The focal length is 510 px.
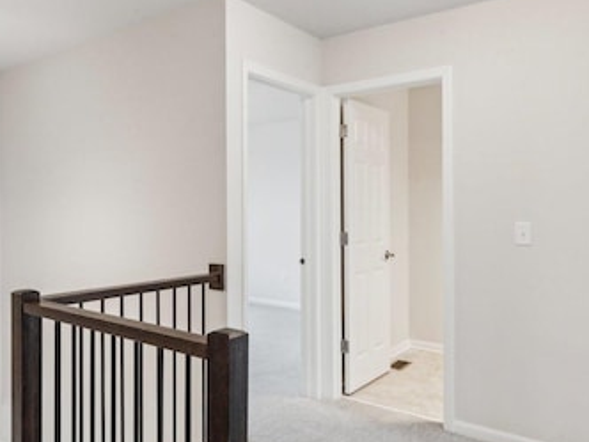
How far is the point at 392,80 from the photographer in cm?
323

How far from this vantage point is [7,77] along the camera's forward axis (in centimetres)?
399

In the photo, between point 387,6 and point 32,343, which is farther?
point 387,6

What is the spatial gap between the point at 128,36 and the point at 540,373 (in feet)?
10.0

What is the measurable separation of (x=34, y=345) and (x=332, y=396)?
2.25 meters

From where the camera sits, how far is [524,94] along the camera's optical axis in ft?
9.32

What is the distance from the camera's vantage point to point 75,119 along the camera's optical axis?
3.49 metres

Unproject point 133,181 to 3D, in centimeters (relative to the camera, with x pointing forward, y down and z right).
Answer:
(315, -25, -104)

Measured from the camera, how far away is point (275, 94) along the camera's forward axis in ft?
18.8

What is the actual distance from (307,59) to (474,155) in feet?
3.95

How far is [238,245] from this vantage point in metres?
2.79

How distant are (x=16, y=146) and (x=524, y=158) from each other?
3.64m

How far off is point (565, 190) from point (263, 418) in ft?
6.77

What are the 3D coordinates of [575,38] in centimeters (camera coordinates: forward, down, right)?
(271, -90, 135)

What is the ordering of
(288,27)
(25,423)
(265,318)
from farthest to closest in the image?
(265,318) > (288,27) > (25,423)

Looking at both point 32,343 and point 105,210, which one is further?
point 105,210

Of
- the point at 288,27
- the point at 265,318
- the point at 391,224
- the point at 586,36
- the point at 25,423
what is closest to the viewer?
the point at 25,423

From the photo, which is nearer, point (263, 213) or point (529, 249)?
point (529, 249)

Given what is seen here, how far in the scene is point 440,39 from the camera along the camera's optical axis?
308 centimetres

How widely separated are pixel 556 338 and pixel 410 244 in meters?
2.14

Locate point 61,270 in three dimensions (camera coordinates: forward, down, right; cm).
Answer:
(364, 37, -177)

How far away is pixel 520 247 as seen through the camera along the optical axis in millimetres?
2869

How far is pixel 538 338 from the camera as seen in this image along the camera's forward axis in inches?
111
